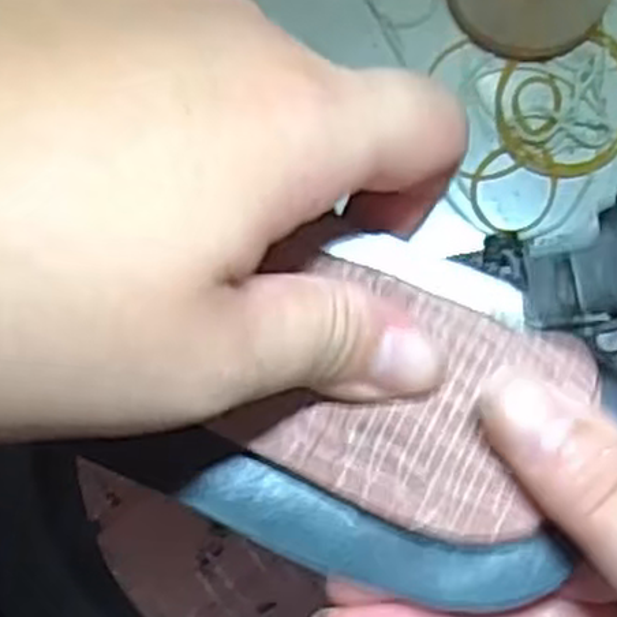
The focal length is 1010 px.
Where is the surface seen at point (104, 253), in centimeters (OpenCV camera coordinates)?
(-2.7, -0.7, 13.9)

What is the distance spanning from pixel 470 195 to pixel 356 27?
0.263 ft

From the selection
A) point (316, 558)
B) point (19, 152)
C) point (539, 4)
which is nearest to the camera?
point (19, 152)

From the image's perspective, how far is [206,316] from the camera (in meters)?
0.153

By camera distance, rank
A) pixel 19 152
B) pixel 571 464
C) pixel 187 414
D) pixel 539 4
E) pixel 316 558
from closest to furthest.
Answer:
pixel 19 152 < pixel 187 414 < pixel 571 464 < pixel 316 558 < pixel 539 4

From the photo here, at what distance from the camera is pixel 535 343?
0.201 metres

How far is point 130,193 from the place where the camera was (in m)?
0.141

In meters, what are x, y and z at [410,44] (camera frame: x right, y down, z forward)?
(0.040, -0.105, 0.397)

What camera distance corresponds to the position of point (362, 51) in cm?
40.0

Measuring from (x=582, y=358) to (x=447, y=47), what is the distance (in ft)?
0.743

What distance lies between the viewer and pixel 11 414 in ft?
0.465

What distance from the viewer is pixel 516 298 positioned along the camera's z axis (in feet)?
0.673

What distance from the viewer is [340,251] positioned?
205 millimetres

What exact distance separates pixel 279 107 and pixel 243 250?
2.3 centimetres

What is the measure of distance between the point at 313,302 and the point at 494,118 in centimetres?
23.9

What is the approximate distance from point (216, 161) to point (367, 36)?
0.267m

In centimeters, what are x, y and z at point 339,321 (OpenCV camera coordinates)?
(0.6, 0.2, 18.2)

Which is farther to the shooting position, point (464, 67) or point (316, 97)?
point (464, 67)

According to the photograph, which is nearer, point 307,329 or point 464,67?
point 307,329

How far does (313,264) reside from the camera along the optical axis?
0.204m

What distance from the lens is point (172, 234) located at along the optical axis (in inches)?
5.68

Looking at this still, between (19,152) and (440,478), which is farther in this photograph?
(440,478)
